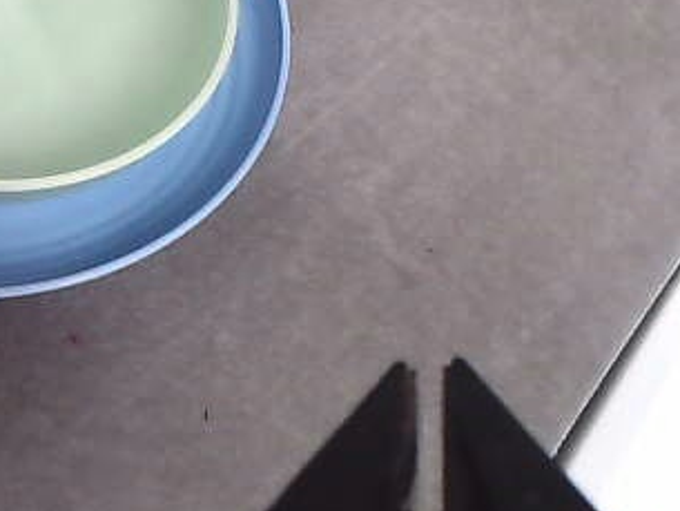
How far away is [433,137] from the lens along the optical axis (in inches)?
15.65

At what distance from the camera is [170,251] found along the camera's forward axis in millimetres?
352

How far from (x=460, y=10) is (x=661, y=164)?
4.34 inches

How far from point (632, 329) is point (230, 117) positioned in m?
0.182

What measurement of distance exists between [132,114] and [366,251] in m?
0.100

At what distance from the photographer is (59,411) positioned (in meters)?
0.324

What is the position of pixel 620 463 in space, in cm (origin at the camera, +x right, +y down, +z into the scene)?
(10.3, 7.6, 37.5)

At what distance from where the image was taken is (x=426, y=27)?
0.414 metres

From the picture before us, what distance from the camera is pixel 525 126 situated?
16.27 inches

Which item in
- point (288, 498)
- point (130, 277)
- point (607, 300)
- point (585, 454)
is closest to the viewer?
point (288, 498)

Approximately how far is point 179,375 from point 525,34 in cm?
20.9

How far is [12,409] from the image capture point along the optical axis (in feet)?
1.050

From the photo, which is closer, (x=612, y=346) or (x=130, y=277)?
(x=130, y=277)

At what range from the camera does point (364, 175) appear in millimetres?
383

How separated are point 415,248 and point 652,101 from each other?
143 mm

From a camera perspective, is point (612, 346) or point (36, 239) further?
point (612, 346)

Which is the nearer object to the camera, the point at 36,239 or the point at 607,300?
the point at 36,239

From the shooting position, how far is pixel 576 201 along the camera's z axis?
0.408 meters

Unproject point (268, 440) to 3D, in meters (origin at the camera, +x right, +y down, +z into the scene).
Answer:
(-0.023, 0.059, 0.340)

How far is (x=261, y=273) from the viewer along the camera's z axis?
0.358m

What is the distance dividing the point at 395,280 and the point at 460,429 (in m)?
0.269

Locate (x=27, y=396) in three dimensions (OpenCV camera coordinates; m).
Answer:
(-0.093, 0.042, 0.323)

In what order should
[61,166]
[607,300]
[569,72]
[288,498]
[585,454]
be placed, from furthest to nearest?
[569,72]
[607,300]
[585,454]
[61,166]
[288,498]
